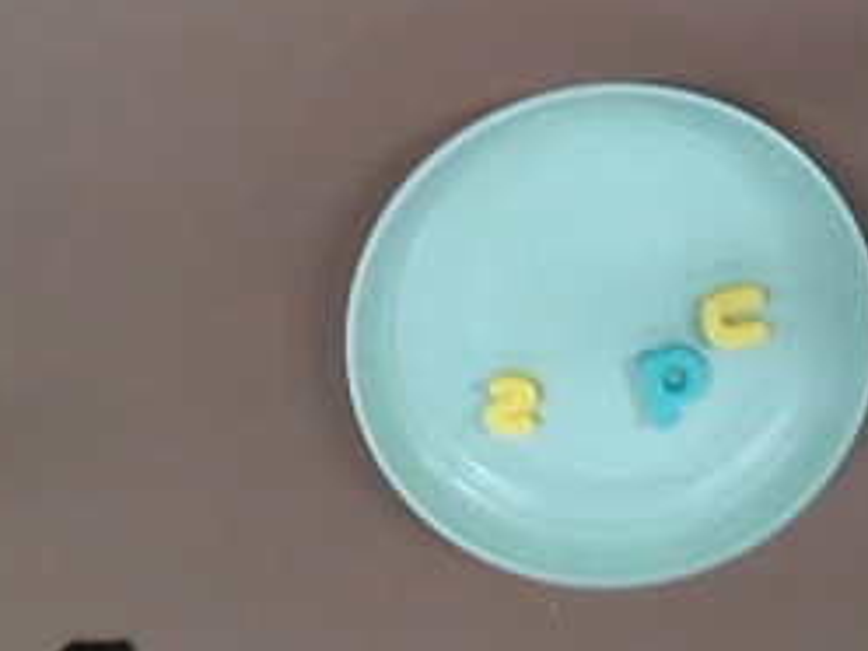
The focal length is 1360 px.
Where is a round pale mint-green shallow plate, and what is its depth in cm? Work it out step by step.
Pixel: (554, 243)
Opposite edges: (614, 85), (614, 586)
Span in pixels = 586 - 85 = 501 px
Physical span ≈ 19.7 cm
Depth = focal length * physical span / span in pixels = 1360 * 19.7 / 501 = 53.5 cm
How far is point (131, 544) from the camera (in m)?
0.53
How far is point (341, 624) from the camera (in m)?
0.55
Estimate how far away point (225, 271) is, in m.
0.51
